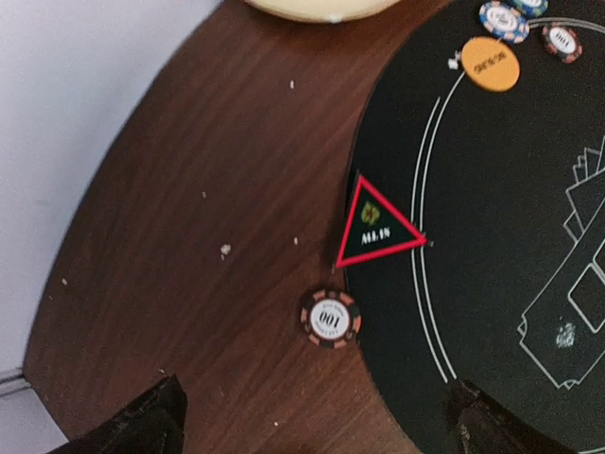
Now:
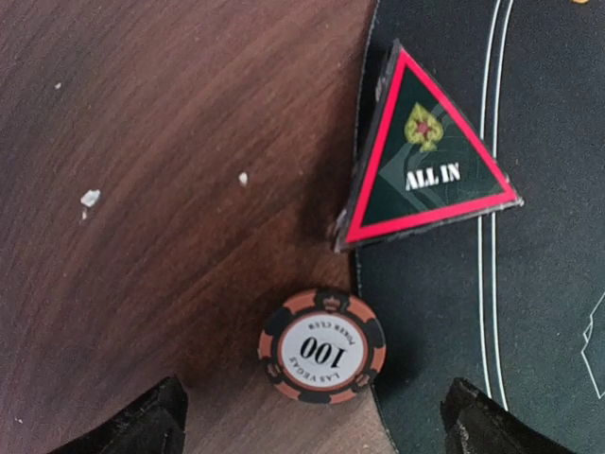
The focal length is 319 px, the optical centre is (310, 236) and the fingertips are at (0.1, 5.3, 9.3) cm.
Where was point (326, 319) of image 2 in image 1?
[330, 303]
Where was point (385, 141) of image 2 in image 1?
[351, 222]
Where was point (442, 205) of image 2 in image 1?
[382, 247]
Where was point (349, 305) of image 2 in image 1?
[340, 296]
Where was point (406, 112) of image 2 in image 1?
[361, 207]
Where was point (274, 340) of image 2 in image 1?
[308, 313]
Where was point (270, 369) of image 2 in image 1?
[306, 327]
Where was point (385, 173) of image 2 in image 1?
[352, 237]
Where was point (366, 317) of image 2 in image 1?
[349, 302]
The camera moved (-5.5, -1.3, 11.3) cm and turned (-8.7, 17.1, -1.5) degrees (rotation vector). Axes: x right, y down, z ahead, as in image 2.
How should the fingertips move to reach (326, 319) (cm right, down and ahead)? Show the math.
Same point in image 1: (330, 303)
Lens distortion: small
With the camera's turn undone = (330, 303) rotated by (8.7, -17.1, 1.5) degrees = (233, 254)
Disparity in x = 233 - 326 = -93 px
Pixels from centre = 233 - 310 = -77 px
Depth = (focal length * move right - pixels from centre * move ahead) / disparity = (319 * (-5.5) - (-77) * 11.3) / (-93) = (-1754.5 - (-870.1)) / (-93) = -884.4 / (-93) = 9.5 cm
Right of the camera = (x - centre x) * depth / focal length = (326 - 310) * 9.5 / 319 = 0.5 cm
Down from the camera = (y - centre y) * depth / focal length = (319 - 236) * 9.5 / 319 = 2.5 cm
Offset = (right, down, depth) - fingertips = (0.5, 2.5, 9.5) - (0.1, 5.3, 9.3) = (0.4, -2.8, 0.2) cm
Is that point where the fingertips would close? no
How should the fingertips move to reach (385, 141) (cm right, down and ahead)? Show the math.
Same point in image 1: (351, 222)
Lens distortion: small
With the camera's turn undone = (351, 222) rotated by (8.7, -17.1, 1.5) degrees = (256, 172)
Disparity in x = 256 - 385 = -129 px
Pixels from centre = 256 - 310 = -54 px
Depth = (focal length * move right - pixels from centre * move ahead) / disparity = (319 * (-5.5) - (-54) * 11.3) / (-129) = (-1754.5 - (-610.2)) / (-129) = -1144.3 / (-129) = 8.9 cm
Right of the camera: about 2.2 cm
Down from the camera: about -2.8 cm
Offset = (right, down, depth) - fingertips = (2.2, -2.8, 8.9) - (0.1, 5.3, 9.3) = (2.1, -8.1, -0.4) cm
Is that point where the fingertips would close? no
